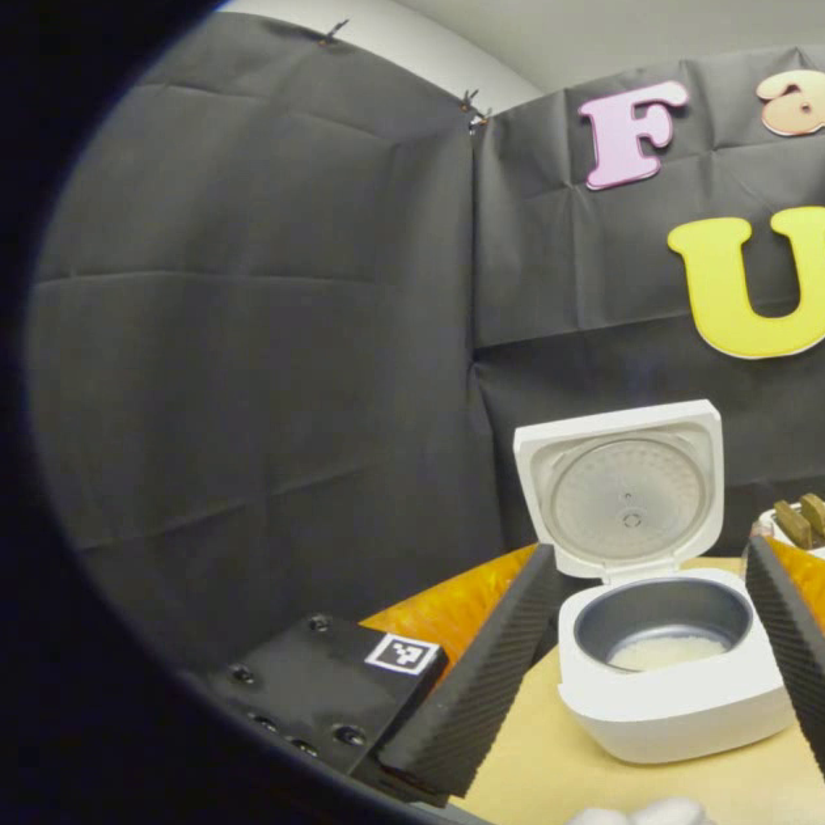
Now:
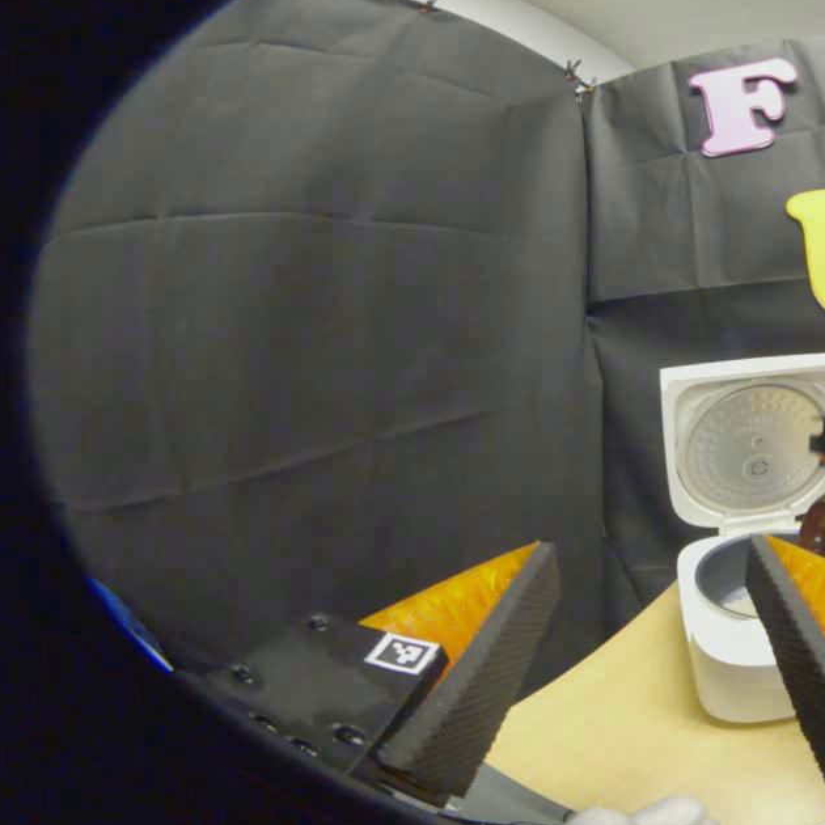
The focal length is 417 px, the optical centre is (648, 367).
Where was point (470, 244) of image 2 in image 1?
[349, 293]
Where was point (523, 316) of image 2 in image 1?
[404, 365]
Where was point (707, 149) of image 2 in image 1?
[591, 182]
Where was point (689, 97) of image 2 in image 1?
[578, 127]
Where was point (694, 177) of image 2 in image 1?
[577, 213]
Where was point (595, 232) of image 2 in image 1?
[479, 273]
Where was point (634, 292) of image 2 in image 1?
[517, 337]
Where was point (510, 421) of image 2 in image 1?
[398, 473]
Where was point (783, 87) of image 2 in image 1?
[673, 111]
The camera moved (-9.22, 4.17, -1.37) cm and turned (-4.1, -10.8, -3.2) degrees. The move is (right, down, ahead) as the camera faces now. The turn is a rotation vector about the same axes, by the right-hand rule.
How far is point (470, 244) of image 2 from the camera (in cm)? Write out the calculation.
Match in image 1: (349, 293)
Lens distortion: too large to triangulate
Depth ≈ 81.3 cm
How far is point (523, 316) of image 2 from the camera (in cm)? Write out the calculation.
Match in image 1: (404, 365)
Lens distortion: too large to triangulate
Depth ≈ 93.2 cm
